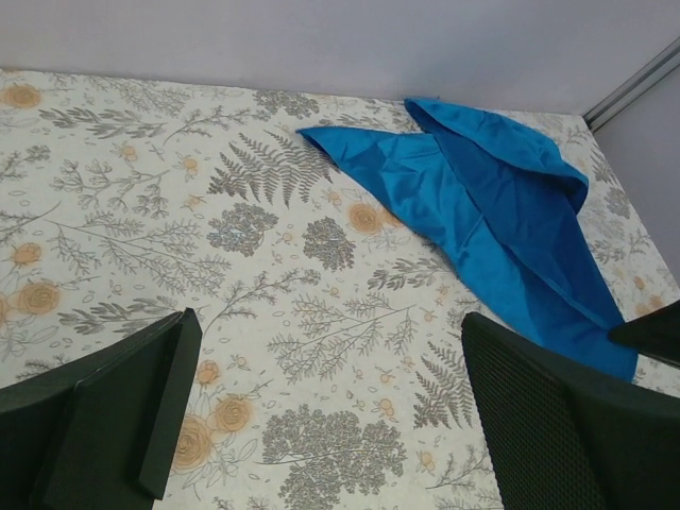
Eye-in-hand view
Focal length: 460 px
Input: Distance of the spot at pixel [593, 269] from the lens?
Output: 57.9 centimeters.
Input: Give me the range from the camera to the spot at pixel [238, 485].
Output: 34.6 centimeters.
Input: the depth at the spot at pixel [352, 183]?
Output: 52.8 centimeters.
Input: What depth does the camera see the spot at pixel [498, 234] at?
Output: 58.3 centimeters.
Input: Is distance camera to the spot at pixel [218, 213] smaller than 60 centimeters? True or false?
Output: True.
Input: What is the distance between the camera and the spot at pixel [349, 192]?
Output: 52.1 centimeters.
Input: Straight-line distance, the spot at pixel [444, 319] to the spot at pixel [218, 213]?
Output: 26.0 centimeters.
